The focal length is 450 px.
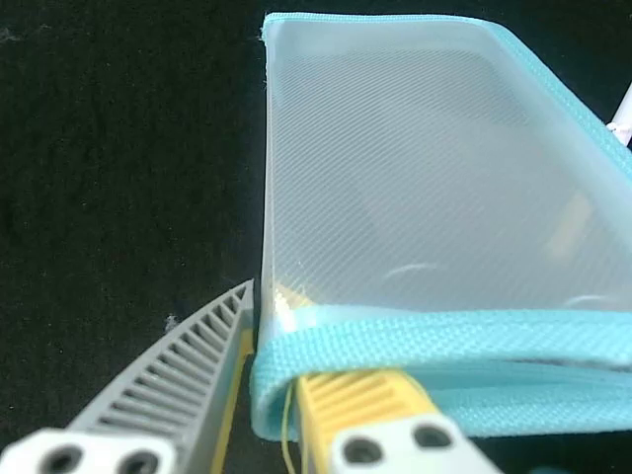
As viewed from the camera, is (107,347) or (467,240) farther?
(107,347)

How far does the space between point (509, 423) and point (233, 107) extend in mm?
205

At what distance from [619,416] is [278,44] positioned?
0.723ft

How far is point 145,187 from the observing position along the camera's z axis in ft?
0.81

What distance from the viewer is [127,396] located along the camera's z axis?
0.281 ft

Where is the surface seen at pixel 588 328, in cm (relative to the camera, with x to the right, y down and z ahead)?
(6.5, 2.2, 10.3)

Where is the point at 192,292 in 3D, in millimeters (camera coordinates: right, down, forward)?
(-60, 33, 240)

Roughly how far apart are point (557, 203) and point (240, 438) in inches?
7.24

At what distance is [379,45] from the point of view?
0.24m

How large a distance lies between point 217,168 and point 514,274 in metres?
0.16

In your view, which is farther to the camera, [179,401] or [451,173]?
[451,173]

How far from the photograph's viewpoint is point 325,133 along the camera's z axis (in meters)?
0.20

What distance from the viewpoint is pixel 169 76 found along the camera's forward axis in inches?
10.10

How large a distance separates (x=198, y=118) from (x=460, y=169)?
14.5 cm

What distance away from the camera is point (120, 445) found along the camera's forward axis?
0.07m

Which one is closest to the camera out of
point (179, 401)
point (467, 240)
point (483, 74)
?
point (179, 401)

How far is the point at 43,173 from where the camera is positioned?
0.823ft

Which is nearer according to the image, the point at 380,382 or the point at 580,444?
the point at 380,382

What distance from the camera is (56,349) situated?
0.778 feet

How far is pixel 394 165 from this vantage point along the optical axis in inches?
7.44

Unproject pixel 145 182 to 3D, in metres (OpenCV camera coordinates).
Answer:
(-0.088, -0.027, 0.248)

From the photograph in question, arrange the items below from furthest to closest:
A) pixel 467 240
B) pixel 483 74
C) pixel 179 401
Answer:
pixel 483 74
pixel 467 240
pixel 179 401

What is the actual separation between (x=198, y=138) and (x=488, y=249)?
0.16m
